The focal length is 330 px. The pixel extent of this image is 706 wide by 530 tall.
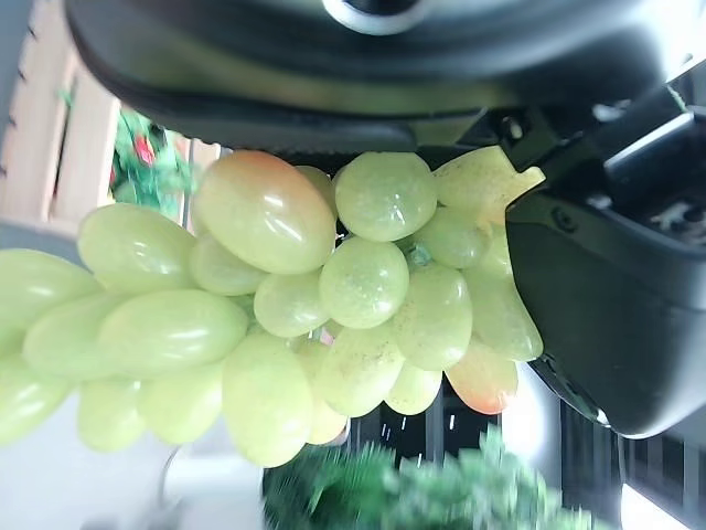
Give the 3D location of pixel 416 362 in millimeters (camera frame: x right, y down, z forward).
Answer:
(12, 22, 85)

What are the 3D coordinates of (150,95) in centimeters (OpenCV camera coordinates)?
(-3.6, -2.9, 5.4)

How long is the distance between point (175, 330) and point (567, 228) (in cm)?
8.7

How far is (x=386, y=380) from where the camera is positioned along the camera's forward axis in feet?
0.28

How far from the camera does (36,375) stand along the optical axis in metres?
0.08

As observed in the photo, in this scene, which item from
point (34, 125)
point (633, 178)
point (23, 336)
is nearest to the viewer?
point (633, 178)

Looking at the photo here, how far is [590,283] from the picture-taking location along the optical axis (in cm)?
6.2

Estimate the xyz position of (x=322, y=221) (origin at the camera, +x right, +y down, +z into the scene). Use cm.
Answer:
(-1.1, -1.2, 7.6)

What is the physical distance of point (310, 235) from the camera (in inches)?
2.93

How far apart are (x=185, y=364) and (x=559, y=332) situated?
8.9cm

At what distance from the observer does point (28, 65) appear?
450mm

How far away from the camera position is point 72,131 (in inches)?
17.49

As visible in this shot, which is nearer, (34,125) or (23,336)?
(23,336)

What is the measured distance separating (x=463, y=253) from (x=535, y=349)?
0.03 meters

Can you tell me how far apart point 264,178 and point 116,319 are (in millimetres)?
50

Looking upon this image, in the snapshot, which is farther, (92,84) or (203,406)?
(92,84)

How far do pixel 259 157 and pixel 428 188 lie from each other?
1.48 inches

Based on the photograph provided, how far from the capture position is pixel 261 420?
7.8 centimetres

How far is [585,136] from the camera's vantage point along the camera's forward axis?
0.174 ft

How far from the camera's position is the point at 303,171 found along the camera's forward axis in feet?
0.25

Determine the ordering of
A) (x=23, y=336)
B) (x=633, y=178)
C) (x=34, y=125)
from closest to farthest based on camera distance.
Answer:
(x=633, y=178) < (x=23, y=336) < (x=34, y=125)

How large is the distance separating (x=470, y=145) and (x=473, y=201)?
0.066 ft

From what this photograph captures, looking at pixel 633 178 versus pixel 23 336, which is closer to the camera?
pixel 633 178
